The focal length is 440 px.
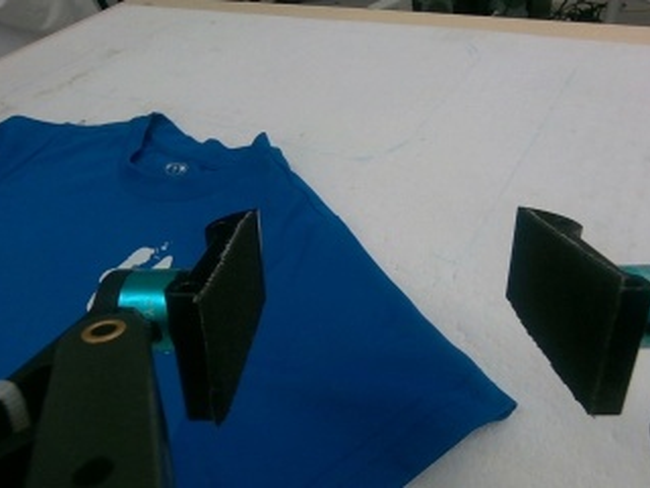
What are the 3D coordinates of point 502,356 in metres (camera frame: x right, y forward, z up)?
(0.070, 0.171, -0.044)

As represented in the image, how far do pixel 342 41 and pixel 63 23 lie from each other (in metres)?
1.637

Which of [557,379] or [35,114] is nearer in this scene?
[557,379]

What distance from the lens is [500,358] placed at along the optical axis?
0.171 m

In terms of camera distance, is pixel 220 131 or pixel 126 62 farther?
pixel 126 62

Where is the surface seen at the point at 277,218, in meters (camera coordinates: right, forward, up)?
(-0.026, 0.246, 0.014)

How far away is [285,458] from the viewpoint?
158mm

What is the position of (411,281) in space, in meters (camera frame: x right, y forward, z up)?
(0.041, 0.206, -0.018)

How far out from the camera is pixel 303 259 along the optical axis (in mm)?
222

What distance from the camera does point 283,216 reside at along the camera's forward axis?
0.245 metres

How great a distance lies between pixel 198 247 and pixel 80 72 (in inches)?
15.11

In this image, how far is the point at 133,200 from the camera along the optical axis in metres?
0.295

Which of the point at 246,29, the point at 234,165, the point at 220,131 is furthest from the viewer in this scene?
the point at 246,29

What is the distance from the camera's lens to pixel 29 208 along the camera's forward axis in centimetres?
31.3

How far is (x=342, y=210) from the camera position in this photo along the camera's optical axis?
0.825 ft

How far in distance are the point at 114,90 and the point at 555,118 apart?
1.323 ft

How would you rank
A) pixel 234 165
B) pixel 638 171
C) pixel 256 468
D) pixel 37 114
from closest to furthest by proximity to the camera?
pixel 256 468 → pixel 638 171 → pixel 234 165 → pixel 37 114

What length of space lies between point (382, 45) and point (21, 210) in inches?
12.43

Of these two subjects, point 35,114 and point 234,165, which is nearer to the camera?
point 234,165

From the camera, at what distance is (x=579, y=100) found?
0.277m

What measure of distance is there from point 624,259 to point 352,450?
14.4cm

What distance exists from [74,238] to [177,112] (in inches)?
5.97

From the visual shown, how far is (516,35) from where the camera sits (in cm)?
35.7
